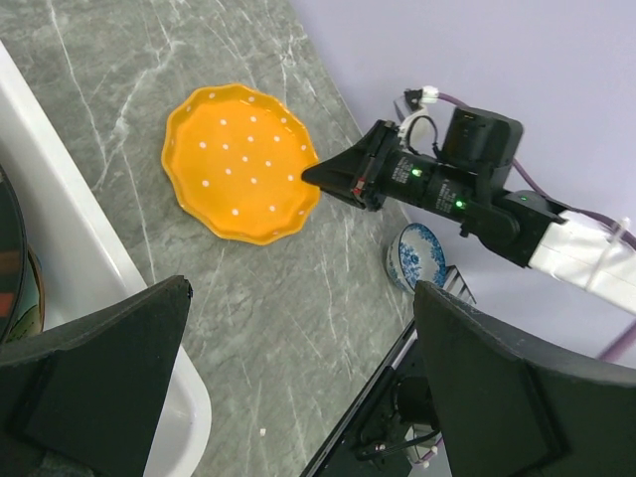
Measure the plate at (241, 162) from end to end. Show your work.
Real size ≈ 19.7 cm
Edges: (209, 87), (273, 241)
Size in the image = √((273 - 209)² + (241 - 87)²) = 167 px
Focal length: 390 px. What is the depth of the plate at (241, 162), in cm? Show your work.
Depth = focal length × real size / size in the image = 390 × 19.7 / 167 = 46.0 cm
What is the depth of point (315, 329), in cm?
50.9
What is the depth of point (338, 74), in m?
0.669
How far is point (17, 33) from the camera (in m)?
0.365
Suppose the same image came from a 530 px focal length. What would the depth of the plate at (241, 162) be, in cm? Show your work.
Depth = focal length × real size / size in the image = 530 × 19.7 / 167 = 62.5 cm
